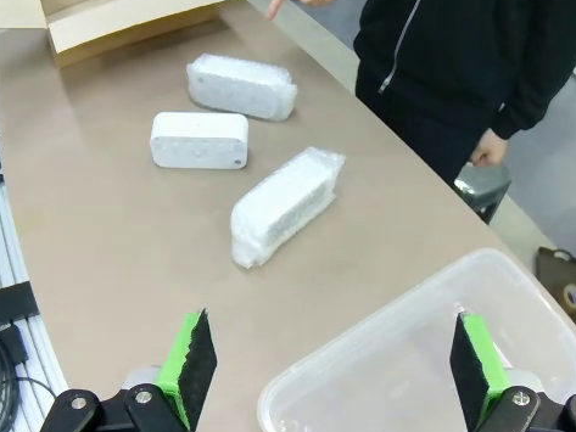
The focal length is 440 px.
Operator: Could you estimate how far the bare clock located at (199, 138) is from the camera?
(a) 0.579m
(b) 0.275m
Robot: (a) 0.579m
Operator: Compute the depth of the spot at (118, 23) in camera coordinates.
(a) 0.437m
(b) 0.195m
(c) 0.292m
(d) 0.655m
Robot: (d) 0.655m
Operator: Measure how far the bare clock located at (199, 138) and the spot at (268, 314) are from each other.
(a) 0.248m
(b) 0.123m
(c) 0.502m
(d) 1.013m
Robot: (a) 0.248m
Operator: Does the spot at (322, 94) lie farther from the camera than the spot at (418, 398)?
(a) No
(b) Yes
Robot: (b) Yes
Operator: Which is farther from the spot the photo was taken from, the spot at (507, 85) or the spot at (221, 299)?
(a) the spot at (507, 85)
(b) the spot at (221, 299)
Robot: (a) the spot at (507, 85)
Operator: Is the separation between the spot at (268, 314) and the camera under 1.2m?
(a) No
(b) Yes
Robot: (b) Yes
